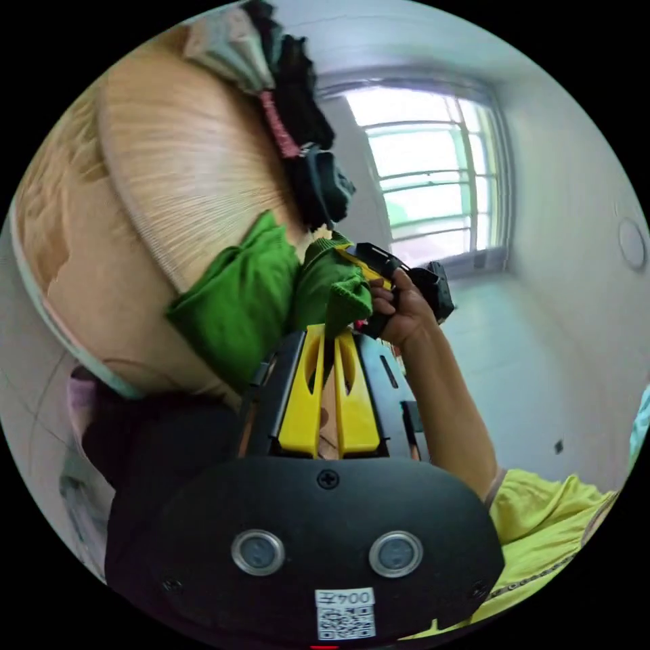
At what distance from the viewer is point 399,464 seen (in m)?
0.049
